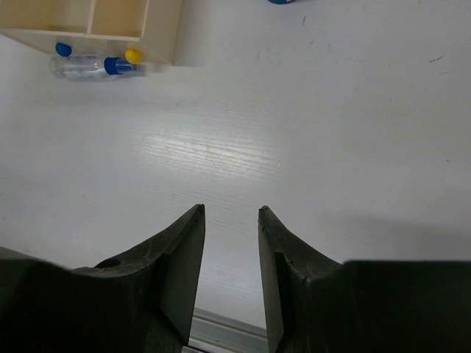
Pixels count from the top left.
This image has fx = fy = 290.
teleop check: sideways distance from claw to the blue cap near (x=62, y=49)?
left 234 millimetres

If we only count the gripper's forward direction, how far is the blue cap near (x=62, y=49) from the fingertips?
roughly 288 millimetres

